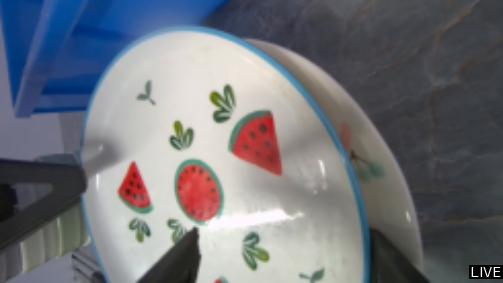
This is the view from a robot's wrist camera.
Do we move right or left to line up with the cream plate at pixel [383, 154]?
Relative to the end effector, the cream plate at pixel [383, 154] falls on the right.

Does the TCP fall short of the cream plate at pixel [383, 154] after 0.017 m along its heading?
No.

